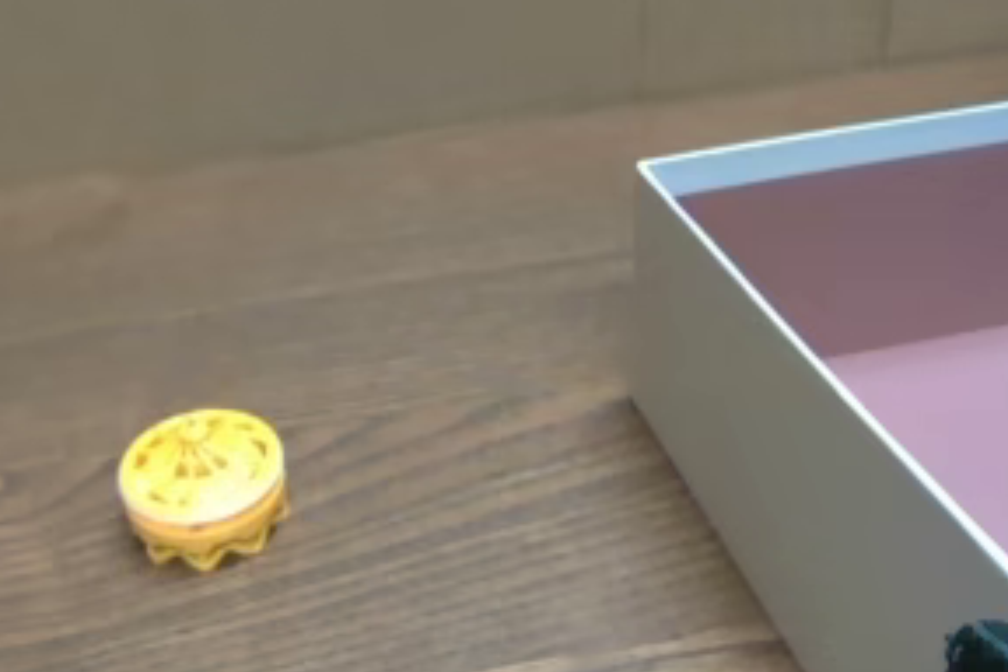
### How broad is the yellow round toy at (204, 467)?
around 47mm

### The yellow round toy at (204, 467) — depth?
around 348mm

